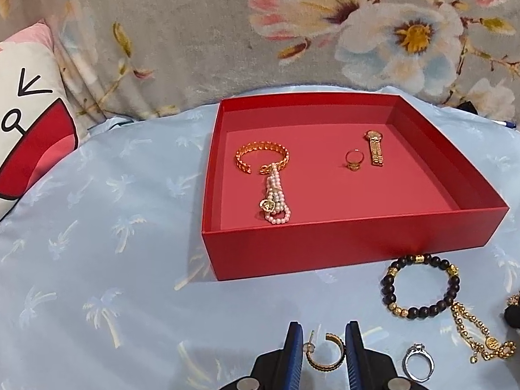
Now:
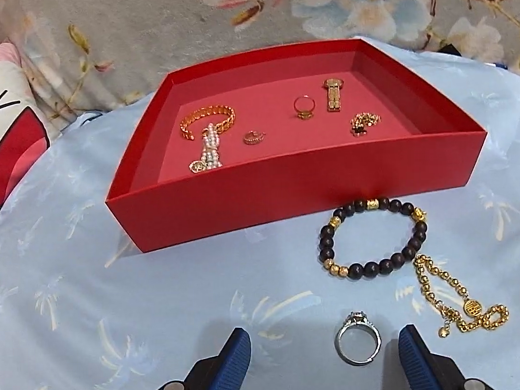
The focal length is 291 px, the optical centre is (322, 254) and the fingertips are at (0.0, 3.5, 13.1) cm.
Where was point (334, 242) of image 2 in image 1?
[394, 289]
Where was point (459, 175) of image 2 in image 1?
[481, 238]
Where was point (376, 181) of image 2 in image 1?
[420, 240]
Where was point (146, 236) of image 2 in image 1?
[226, 267]
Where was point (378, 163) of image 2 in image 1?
[422, 227]
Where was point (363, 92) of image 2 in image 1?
[399, 148]
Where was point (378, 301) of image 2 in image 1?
[428, 336]
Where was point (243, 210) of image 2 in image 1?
[316, 256]
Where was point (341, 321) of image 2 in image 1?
[405, 350]
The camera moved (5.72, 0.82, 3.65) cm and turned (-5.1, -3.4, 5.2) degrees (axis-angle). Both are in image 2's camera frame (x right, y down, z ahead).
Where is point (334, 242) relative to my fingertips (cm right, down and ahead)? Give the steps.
Match in image 1: (394, 289)
Lens distortion: small
With the camera's turn undone = (394, 289) rotated by (5.1, 3.4, -5.2) degrees = (414, 256)
Disparity in x = 414 - 334 = 80 px
Pixels from centre = 414 - 322 = 92 px
Depth = (focal length × move right - pixels from centre × move ahead) / disparity = (291 × 5.72 - 92 × 3.65) / 80 = (1664.52 - 335.8) / 80 = 1328.72 / 80 = 16.6 cm
Right of the camera = (x - centre x) × depth / focal length = (334 - 322) × 16.6 / 291 = 0.7 cm
Down from the camera = (y - centre y) × depth / focal length = (242 - 254) × 16.6 / 291 = -0.7 cm
Offset = (right, down, depth) - fingertips = (0.7, -0.7, 16.6) - (0.0, 3.5, 13.1) = (0.7, -4.2, 3.5) cm
Between the fingers? no
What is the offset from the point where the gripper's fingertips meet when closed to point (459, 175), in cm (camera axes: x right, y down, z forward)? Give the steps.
Match in image 1: (481, 238)
Lens distortion: too large to triangulate
Estimated depth ≈ 18.7 cm
Right of the camera ≈ 9.8 cm
Down from the camera ≈ -5.7 cm
Offset = (right, down, depth) - fingertips = (9.8, -5.7, 18.7) - (0.0, 3.5, 13.1) = (9.8, -9.2, 5.6) cm
Between the fingers? no
